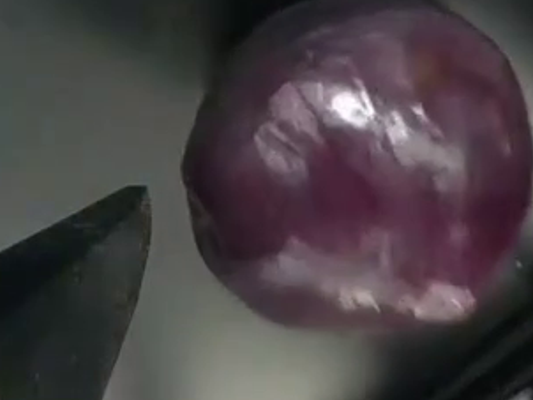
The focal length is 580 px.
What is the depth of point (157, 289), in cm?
16.8
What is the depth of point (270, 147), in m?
0.09
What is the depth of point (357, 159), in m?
0.09
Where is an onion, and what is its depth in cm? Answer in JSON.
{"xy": [357, 157], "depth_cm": 9.1}
